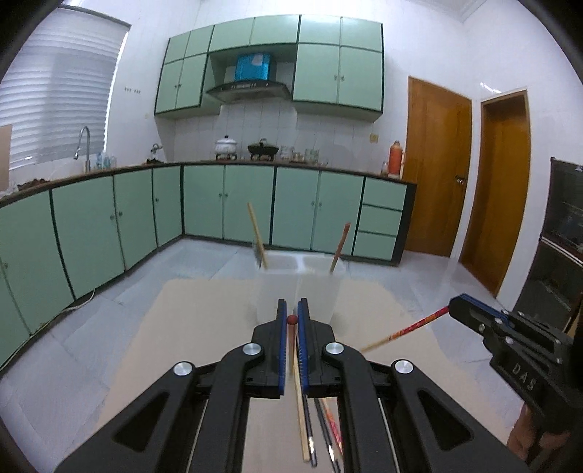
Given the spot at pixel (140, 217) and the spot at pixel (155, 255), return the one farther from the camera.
The spot at pixel (155, 255)
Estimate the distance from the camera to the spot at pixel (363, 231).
1.83 m
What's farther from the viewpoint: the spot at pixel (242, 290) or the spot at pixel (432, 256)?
The spot at pixel (432, 256)
